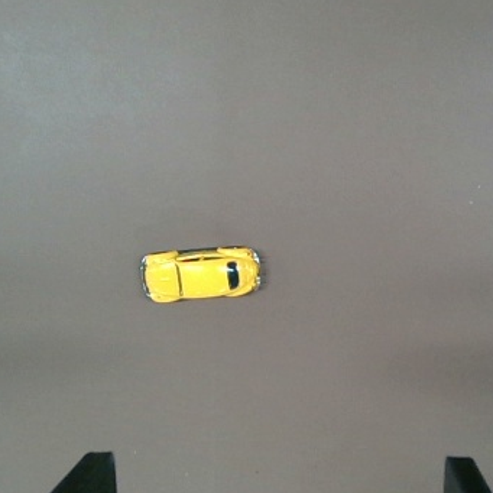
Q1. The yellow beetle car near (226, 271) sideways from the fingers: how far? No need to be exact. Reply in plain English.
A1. Best guess: 7 centimeters to the left.

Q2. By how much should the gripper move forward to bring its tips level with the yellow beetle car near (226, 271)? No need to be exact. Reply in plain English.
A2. 35 centimeters along the approach axis.

